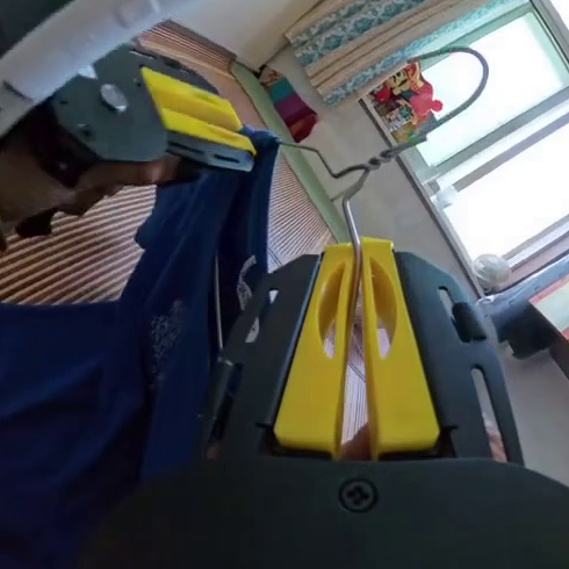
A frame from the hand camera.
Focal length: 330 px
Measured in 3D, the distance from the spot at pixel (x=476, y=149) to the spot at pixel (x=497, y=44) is 96 cm.
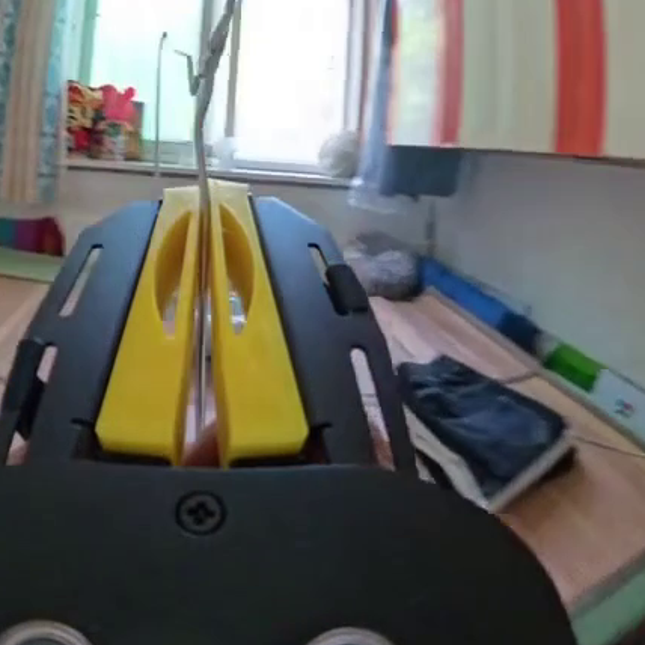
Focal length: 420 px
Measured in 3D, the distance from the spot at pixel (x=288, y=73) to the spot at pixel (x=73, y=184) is 168 cm.
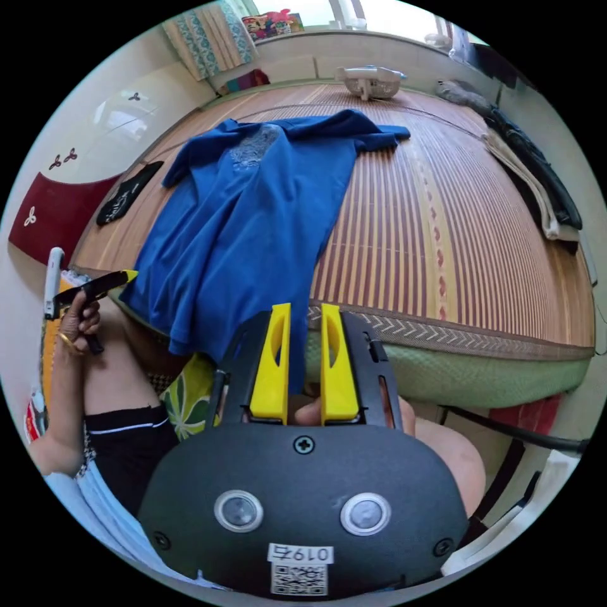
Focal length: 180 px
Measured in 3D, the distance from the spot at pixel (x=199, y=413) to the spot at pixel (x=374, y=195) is 71 cm.
